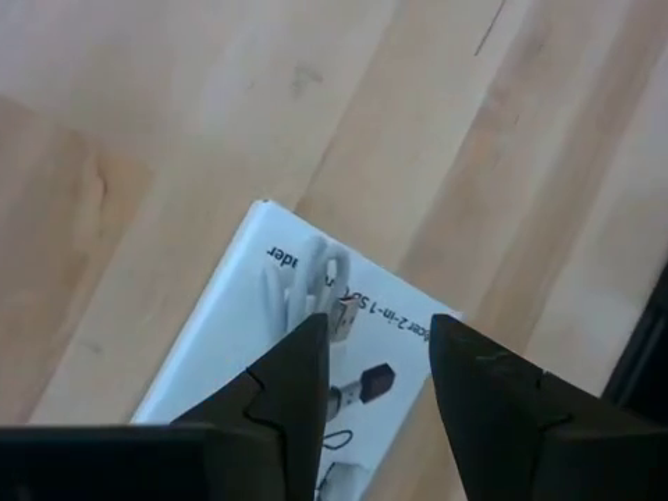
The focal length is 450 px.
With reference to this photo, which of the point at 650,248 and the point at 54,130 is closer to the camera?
the point at 54,130

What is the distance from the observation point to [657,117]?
25.7 cm

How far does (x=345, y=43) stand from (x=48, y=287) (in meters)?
0.151

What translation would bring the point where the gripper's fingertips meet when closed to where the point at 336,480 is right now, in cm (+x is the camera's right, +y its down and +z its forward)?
(-1.1, 6.8, 6.1)

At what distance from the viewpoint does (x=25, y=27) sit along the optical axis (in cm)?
14.8

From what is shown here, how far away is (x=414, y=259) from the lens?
21.3cm

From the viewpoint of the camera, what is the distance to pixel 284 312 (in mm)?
156

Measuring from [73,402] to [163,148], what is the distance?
0.102 metres

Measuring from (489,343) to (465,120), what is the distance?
6.07 inches

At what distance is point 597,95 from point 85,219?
25.6cm

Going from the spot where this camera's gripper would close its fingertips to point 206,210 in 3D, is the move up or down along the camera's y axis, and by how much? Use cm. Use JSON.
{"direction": "up", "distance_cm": 3.6}

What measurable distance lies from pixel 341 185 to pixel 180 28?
0.285ft

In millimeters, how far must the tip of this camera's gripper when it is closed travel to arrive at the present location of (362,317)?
55

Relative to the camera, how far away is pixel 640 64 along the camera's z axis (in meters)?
0.247

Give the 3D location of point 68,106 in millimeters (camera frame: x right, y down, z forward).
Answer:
(-92, -50, 156)

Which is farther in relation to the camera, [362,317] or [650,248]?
[650,248]

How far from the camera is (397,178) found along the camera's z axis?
0.209 metres

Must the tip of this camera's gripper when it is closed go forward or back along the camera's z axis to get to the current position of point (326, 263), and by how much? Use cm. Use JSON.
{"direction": "forward", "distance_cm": 4.9}

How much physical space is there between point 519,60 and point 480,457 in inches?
8.00

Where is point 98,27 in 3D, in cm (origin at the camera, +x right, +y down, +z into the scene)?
(-8.2, -7.7, 15.6)

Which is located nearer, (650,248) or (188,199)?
(188,199)

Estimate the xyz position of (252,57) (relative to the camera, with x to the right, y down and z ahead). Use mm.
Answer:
(-32, -76, 178)

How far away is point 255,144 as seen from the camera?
18.3 cm

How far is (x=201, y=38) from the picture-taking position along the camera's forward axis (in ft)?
0.556

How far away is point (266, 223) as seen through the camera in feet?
0.492
